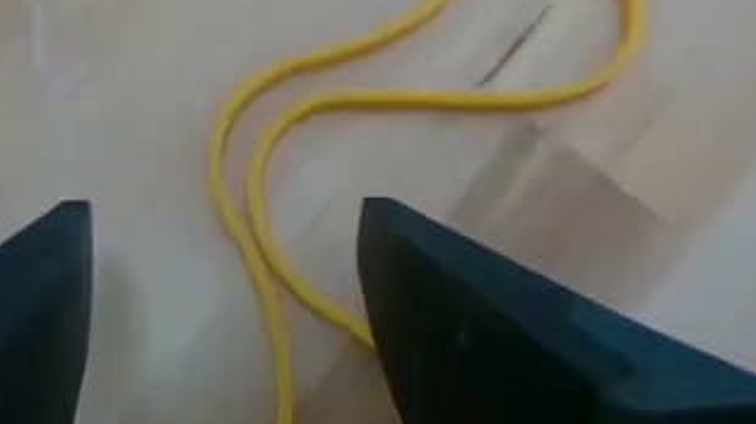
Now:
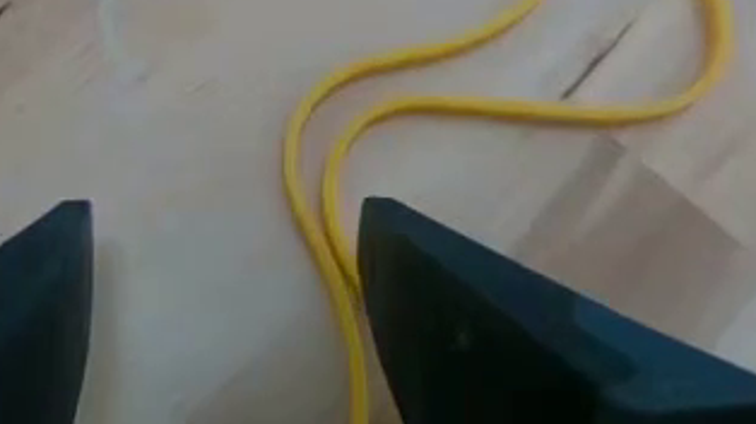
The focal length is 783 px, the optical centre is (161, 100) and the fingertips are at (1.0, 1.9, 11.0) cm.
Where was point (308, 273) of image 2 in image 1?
[237, 270]
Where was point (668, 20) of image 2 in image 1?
[584, 3]
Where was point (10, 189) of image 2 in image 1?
out of view
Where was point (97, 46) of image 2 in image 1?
[29, 65]
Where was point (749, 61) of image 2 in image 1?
[665, 37]
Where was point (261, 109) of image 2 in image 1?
[187, 114]
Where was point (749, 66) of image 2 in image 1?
[665, 42]
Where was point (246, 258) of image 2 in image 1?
[176, 257]
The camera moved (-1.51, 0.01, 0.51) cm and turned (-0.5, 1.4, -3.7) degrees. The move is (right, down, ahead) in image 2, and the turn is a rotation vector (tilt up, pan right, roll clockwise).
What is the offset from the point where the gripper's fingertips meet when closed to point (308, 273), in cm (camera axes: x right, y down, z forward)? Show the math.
Same point in image 1: (237, 270)
Lens distortion: small
Corrected for the turn = (237, 270) rotated by (0.5, -1.4, 3.7) degrees = (207, 266)
Shift in x = 207 - 308 = -101 px
Pixels from centre = 207 - 161 = 46 px
Depth = (focal length * move right - pixels from centre * move ahead) / shift = (783 * (-1.51) - 46 * 0.51) / (-101) = (-1182.33 - 23.46) / (-101) = -1205.79 / (-101) = 11.9 cm
Right of the camera = (x - centre x) * depth / focal length = (308 - 161) * 11.9 / 783 = 2.2 cm
Down from the camera = (y - centre y) * depth / focal length = (273 - 100) * 11.9 / 783 = 2.6 cm
Offset = (right, down, depth) - fingertips = (2.2, 2.6, 11.9) - (1.0, 1.9, 11.0) = (1.2, 0.7, 0.9) cm
Between the fingers? maybe
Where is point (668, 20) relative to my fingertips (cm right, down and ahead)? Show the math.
Same point in image 1: (584, 3)
Lens distortion: small
Corrected for the turn = (584, 3) rotated by (0.5, -1.4, 3.7) degrees = (566, 24)
Shift in x = 566 - 668 = -102 px
Pixels from centre = 566 - 161 = 405 px
Depth = (focal length * move right - pixels from centre * move ahead) / shift = (783 * (-1.51) - 405 * 0.51) / (-102) = (-1182.33 - 206.55) / (-102) = -1388.88 / (-102) = 13.6 cm
Right of the camera = (x - centre x) * depth / focal length = (668 - 161) * 13.6 / 783 = 8.8 cm
Down from the camera = (y - centre y) * depth / focal length = (20 - 100) * 13.6 / 783 = -1.4 cm
Offset = (right, down, depth) - fingertips = (8.8, -1.4, 13.6) - (1.0, 1.9, 11.0) = (7.8, -3.3, 2.6) cm
Between the fingers? no
